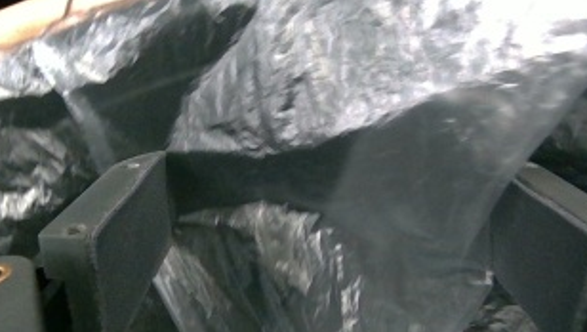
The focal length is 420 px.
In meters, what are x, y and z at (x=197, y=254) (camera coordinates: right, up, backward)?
(-0.023, -0.021, -0.097)

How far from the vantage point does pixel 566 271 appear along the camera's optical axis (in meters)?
0.07

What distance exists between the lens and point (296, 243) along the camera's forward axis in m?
0.09

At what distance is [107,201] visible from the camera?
0.07 m

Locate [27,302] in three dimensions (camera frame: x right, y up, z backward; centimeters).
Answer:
(-3.6, -1.8, -5.5)

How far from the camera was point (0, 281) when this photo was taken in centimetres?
5.9

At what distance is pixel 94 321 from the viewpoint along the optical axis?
0.216 feet

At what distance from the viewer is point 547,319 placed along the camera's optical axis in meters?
0.07

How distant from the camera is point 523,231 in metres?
0.08

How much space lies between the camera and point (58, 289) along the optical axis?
6.2 cm

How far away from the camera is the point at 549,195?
75 mm

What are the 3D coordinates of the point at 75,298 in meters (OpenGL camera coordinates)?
(-0.034, -0.021, -0.065)
